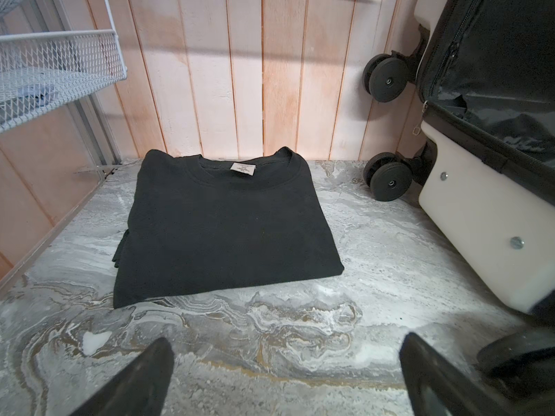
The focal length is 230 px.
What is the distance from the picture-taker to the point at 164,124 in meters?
0.434

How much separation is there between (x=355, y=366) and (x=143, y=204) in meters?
0.272

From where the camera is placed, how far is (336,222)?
1.016ft

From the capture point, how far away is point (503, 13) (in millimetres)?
278

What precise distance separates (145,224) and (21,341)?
0.406ft

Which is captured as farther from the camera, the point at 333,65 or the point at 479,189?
the point at 333,65

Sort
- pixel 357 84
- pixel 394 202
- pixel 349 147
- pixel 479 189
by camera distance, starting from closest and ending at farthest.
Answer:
pixel 479 189 < pixel 394 202 < pixel 357 84 < pixel 349 147

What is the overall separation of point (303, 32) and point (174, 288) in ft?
1.270

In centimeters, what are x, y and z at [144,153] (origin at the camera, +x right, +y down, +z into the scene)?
(-25.4, -9.7, 46.0)

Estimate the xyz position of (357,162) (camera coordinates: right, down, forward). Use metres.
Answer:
(0.153, -0.080, 0.439)

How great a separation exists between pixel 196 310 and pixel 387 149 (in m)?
0.454

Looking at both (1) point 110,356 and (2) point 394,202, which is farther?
(2) point 394,202

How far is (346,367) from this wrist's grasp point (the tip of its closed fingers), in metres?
0.119

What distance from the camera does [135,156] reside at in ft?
1.513

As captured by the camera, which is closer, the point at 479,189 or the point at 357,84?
the point at 479,189

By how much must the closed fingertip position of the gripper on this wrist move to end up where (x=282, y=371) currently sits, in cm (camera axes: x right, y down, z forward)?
(0.1, 6.4, 8.4)

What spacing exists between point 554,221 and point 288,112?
0.371m

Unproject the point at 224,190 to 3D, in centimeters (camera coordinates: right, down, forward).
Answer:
(-6.9, -2.1, 31.1)

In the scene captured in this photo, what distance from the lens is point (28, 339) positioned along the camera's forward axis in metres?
0.193

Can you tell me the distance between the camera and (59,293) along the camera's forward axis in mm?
224

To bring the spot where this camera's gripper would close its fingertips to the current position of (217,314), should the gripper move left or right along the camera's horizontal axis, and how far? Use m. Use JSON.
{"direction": "left", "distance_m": 0.057}

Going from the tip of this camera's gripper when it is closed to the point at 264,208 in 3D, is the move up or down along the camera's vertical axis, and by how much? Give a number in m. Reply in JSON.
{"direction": "up", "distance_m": 0.052}

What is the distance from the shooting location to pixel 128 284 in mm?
214

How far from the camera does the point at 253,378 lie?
0.567 ft

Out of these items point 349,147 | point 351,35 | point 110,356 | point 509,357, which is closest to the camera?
point 509,357

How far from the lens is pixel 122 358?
18.2 cm

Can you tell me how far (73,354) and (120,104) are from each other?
367mm
